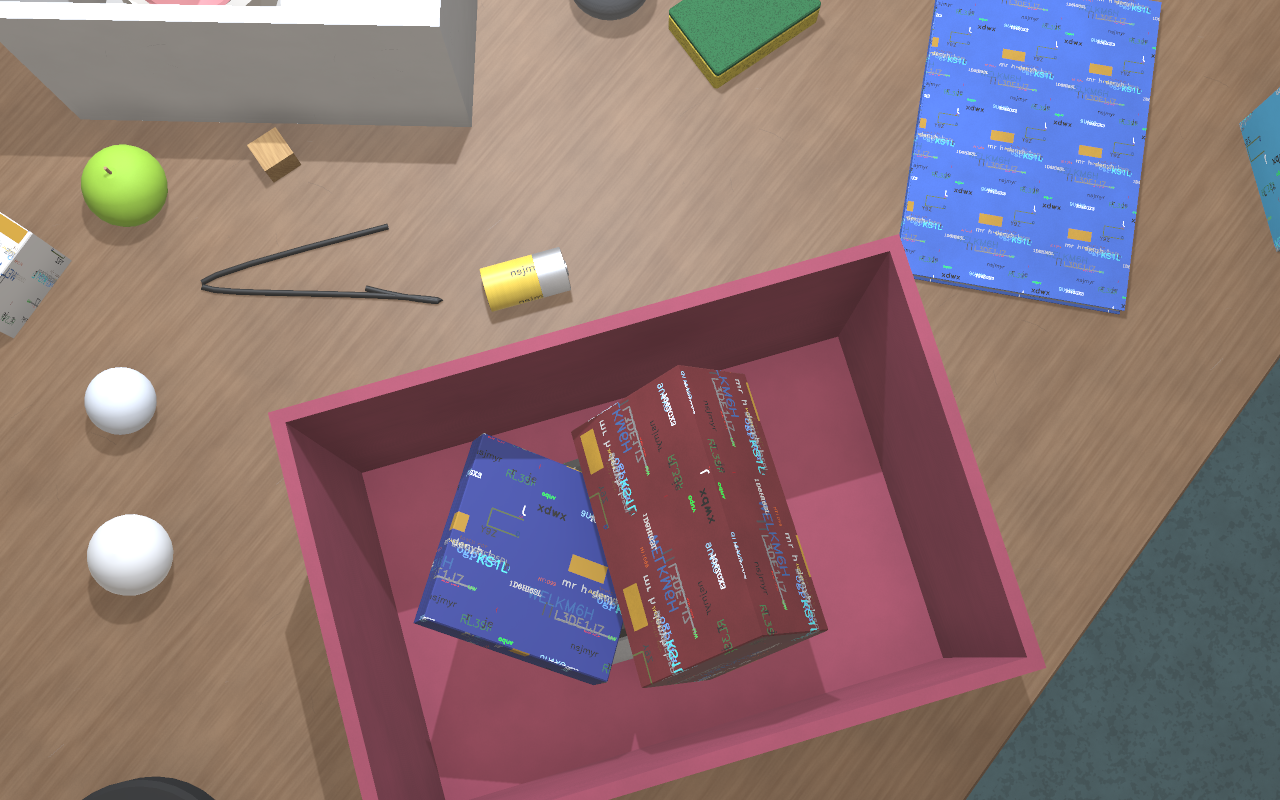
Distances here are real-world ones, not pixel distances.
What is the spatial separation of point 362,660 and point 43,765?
1.033ft

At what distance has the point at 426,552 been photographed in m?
0.986

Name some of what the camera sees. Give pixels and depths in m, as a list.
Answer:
- ball [120,400]: 0.963 m
- battery [525,279]: 0.993 m

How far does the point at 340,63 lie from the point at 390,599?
1.225ft

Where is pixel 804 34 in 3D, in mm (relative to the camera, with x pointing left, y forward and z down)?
(-128, 1063, -283)

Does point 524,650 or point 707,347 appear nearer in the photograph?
point 524,650

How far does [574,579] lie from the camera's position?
0.863 m

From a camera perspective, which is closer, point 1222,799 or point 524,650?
point 524,650

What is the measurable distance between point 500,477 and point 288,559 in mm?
219

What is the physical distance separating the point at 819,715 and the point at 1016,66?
0.540 metres

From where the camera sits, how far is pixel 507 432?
1.002 metres

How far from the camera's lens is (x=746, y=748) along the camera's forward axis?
749mm

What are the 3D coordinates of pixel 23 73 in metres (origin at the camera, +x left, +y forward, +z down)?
(0.476, 1.058, -0.252)

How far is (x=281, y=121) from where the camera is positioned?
104.6cm

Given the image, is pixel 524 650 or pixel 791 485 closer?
pixel 524 650

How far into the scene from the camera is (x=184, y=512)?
995 millimetres

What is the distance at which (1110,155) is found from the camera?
40.61 inches

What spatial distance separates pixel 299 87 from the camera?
3.223 ft
